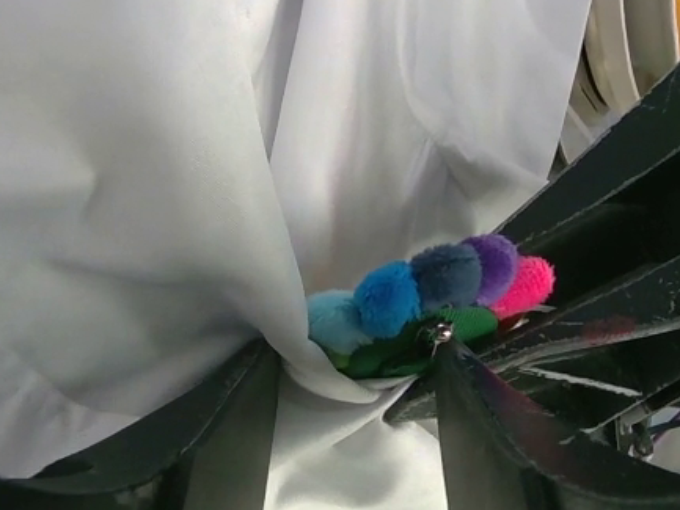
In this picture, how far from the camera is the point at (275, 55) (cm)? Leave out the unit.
16.2
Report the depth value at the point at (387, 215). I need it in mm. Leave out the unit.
197
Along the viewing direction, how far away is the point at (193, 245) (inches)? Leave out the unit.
5.2
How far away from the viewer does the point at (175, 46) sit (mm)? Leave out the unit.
129
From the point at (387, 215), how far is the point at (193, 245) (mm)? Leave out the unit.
80
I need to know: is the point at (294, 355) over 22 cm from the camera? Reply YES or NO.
NO
